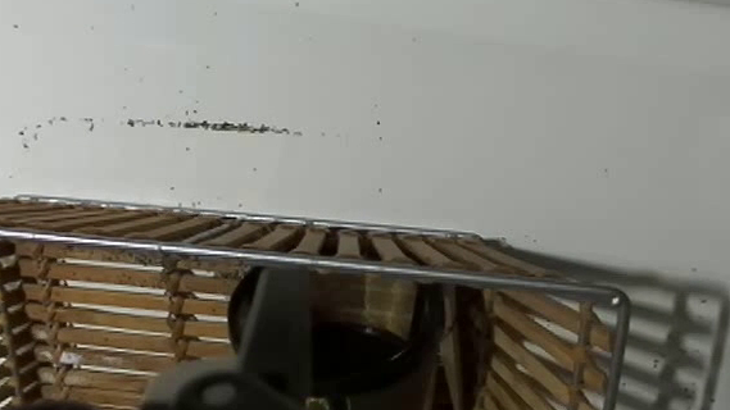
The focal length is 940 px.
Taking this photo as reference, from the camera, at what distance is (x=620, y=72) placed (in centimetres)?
40.9

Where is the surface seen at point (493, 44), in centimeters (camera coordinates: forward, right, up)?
(41.0, 5.6, 7.1)

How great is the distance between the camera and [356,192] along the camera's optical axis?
0.451m

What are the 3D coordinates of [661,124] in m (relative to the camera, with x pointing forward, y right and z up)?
(0.418, 0.133, 0.036)

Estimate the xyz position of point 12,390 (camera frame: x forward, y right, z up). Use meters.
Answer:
(0.492, -0.181, -0.095)

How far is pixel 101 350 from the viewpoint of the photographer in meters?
0.491

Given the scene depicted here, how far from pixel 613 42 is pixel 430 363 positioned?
0.529 ft

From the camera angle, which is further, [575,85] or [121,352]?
[121,352]

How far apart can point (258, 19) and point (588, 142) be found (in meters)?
0.158

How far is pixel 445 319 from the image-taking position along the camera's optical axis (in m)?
0.433

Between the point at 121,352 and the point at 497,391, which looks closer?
the point at 497,391

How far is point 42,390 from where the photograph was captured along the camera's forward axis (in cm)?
50.3

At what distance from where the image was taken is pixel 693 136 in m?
0.419

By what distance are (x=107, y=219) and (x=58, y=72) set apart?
0.073 metres

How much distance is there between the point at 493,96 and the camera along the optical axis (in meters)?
0.421

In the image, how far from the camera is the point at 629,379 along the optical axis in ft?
1.525

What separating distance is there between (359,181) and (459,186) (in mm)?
48

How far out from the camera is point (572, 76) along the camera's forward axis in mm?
413

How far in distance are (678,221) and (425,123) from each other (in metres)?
0.127

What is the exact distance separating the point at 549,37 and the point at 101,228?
0.707 ft
